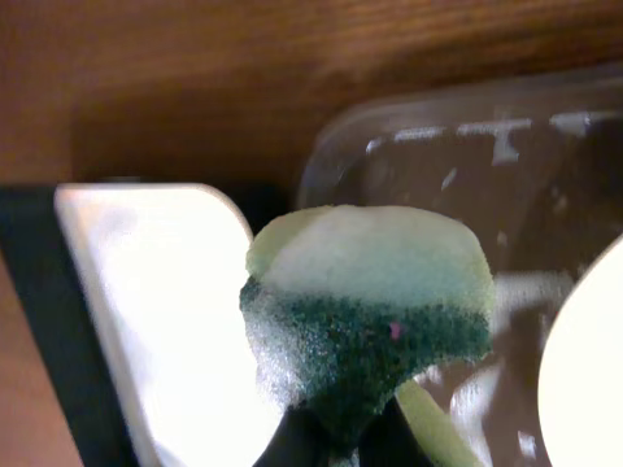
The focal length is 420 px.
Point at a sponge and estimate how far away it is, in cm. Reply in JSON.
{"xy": [369, 289], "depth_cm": 7.4}
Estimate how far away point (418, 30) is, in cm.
15.3
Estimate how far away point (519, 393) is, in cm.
17.9
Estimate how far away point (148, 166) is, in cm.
23.4
